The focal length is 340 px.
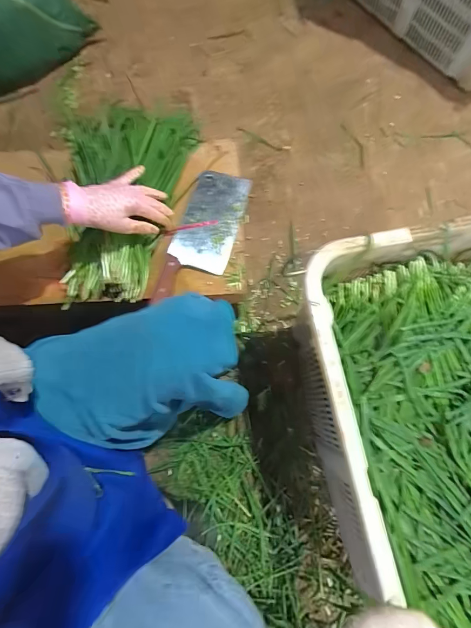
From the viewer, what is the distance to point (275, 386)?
2.650 feet

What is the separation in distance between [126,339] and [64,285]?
0.23m

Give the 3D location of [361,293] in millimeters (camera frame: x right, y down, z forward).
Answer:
(208, -34, 560)

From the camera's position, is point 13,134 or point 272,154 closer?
point 272,154

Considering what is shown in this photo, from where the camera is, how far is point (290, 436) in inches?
30.40

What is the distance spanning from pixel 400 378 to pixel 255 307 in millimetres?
413

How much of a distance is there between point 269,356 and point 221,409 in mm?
270

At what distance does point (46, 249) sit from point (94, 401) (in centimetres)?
32.0

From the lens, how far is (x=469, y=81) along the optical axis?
3.316ft

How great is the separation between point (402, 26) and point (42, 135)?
1153 millimetres

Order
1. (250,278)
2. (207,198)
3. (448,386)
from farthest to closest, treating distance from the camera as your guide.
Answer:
(250,278), (207,198), (448,386)

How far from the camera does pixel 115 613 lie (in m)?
0.38

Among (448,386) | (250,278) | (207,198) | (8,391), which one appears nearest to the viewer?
(8,391)

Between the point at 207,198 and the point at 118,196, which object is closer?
the point at 118,196

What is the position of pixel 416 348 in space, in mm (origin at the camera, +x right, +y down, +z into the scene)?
(280, 54, 523)

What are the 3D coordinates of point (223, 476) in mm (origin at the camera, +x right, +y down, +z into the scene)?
(-27, 361, 751)

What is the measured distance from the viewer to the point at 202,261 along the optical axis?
569 millimetres

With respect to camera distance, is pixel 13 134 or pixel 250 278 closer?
pixel 250 278

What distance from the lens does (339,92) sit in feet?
3.23

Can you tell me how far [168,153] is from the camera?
1.991ft

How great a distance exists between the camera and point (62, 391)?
1.365ft

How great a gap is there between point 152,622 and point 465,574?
0.40 meters

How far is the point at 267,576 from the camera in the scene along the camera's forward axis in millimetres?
694
